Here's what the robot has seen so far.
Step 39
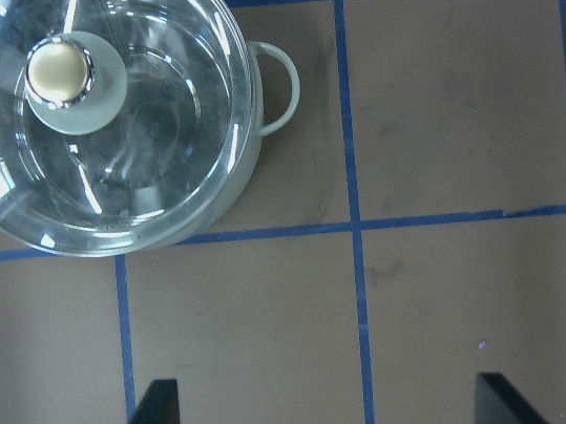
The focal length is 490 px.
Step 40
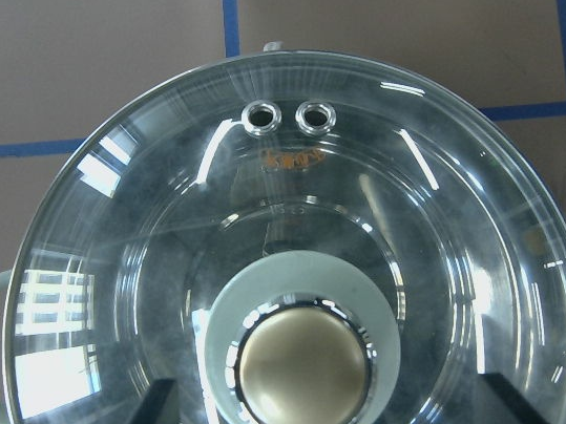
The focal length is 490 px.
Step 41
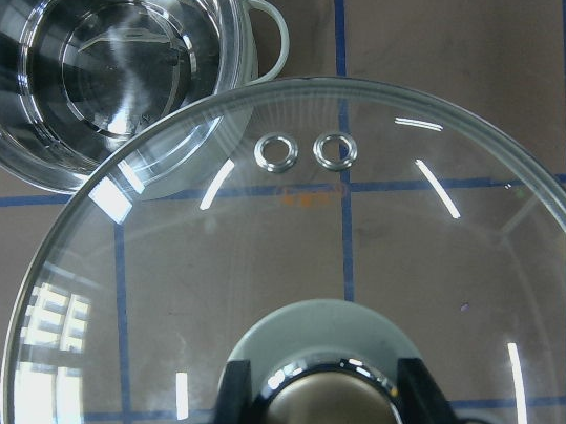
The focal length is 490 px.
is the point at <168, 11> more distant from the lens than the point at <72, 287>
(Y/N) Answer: Y.
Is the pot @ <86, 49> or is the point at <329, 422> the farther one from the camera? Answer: pot @ <86, 49>
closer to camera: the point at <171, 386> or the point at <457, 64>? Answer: point at <171, 386>
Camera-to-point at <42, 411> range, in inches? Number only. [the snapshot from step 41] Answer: 8
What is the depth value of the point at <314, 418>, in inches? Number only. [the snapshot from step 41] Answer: 5
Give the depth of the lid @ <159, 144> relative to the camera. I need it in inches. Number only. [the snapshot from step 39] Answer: 18
